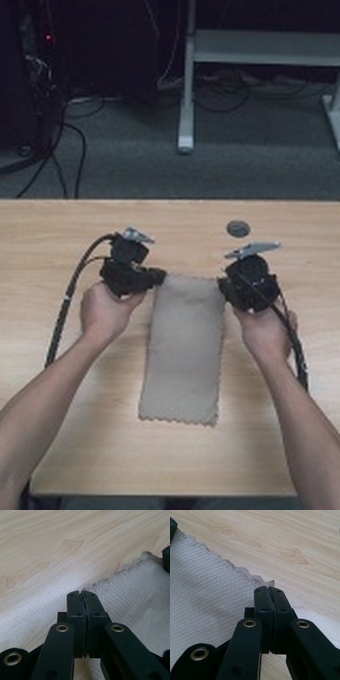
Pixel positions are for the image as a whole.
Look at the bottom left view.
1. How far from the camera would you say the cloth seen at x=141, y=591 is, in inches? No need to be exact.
5 in
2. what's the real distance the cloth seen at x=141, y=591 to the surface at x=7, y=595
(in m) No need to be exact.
0.14 m
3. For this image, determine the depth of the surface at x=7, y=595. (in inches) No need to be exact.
7 in
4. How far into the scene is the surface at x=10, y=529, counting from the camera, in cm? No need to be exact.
21 cm
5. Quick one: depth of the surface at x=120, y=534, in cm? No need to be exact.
27 cm
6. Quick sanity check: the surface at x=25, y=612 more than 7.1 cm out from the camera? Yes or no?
yes
